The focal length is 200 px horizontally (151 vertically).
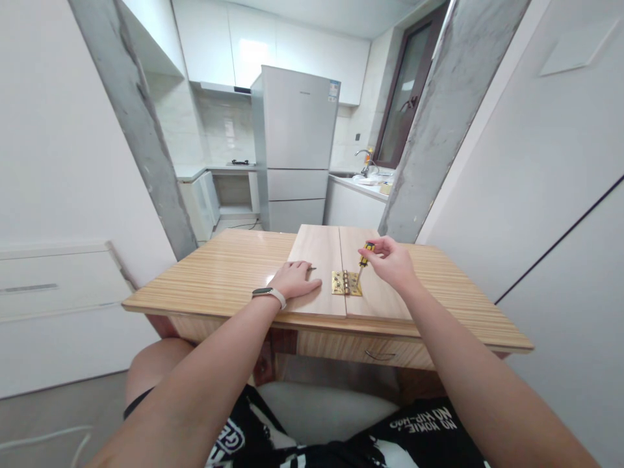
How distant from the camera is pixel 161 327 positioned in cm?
55.0

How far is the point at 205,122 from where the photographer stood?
2.383 meters

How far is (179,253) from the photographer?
25.93 inches

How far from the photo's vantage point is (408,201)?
2.934 ft

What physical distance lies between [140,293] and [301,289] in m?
0.381

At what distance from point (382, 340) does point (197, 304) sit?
0.417 metres

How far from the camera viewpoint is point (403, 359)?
48.0 centimetres

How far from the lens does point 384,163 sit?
2.196 metres

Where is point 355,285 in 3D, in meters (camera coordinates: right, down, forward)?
(0.112, 0.174, 0.519)

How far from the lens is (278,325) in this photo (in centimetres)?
43.8

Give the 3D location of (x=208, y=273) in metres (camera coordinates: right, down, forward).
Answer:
(-0.283, 0.144, 0.572)

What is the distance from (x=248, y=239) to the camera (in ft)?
2.596

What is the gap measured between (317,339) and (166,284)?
40.4cm

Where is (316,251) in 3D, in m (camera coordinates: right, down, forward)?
(0.018, 0.078, 0.679)

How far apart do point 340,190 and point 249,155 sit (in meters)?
1.586

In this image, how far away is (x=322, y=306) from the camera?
46.0 cm

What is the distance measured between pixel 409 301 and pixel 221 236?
703mm
